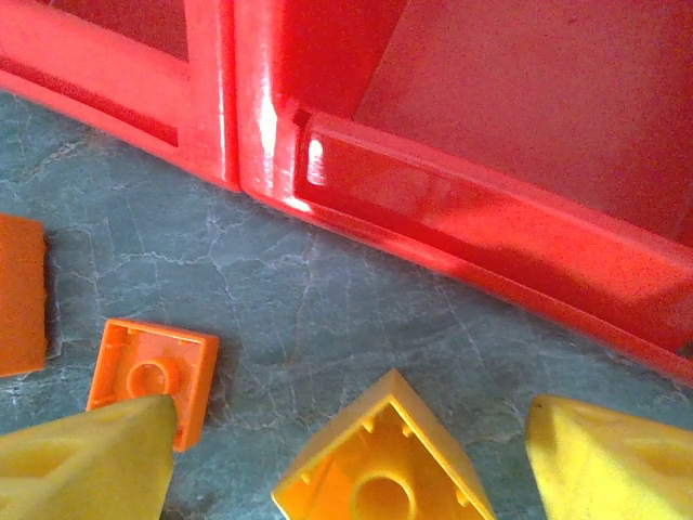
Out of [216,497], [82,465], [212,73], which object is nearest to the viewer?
[82,465]

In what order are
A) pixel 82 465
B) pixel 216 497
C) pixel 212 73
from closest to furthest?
pixel 82 465 < pixel 212 73 < pixel 216 497

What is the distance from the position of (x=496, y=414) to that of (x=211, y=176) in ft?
0.331

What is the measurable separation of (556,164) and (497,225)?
54 millimetres

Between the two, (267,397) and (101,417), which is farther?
(267,397)

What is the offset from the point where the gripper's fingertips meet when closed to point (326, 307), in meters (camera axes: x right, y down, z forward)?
(-0.008, -0.020, 0.035)

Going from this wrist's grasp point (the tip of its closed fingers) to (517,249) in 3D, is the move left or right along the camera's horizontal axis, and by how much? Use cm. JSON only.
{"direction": "right", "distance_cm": 3.3}

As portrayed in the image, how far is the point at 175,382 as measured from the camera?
0.120 meters

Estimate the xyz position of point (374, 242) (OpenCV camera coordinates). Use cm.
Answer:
(0.5, -0.3, 10.0)

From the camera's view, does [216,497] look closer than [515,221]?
No

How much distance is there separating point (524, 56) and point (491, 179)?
0.227 ft

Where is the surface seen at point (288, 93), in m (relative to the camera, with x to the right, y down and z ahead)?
(-0.012, -0.032, 0.084)

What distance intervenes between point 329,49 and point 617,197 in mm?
90

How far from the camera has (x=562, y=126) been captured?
0.124 meters

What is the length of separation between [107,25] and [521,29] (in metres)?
0.140

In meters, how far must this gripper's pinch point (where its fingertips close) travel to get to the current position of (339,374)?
0.033

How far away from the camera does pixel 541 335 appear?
4.73 inches

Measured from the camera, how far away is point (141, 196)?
0.141 metres

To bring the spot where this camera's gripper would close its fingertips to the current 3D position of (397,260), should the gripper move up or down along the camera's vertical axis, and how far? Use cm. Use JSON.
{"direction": "up", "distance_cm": 3.4}

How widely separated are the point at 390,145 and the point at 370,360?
0.067 m

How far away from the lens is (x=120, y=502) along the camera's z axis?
0.072m

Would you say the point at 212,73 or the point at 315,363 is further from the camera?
the point at 315,363

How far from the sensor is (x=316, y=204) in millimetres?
97

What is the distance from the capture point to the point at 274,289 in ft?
0.431

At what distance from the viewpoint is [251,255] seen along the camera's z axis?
0.438 ft

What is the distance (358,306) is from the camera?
128mm

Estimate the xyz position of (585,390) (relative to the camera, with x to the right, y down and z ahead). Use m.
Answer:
(0.065, 0.037, 0.117)
